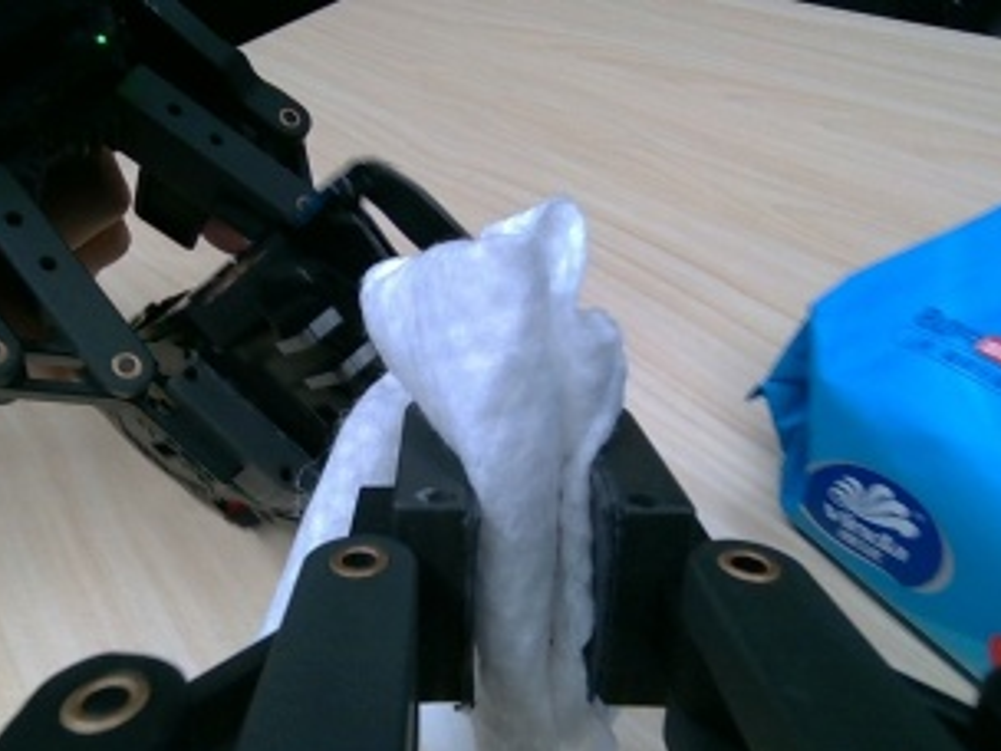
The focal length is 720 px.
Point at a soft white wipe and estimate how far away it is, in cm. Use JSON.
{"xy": [505, 360], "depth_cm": 8.4}
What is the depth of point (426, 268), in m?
0.091
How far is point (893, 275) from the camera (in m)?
0.164
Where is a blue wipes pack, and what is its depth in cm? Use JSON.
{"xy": [953, 387], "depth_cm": 14.7}
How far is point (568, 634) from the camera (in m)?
0.086
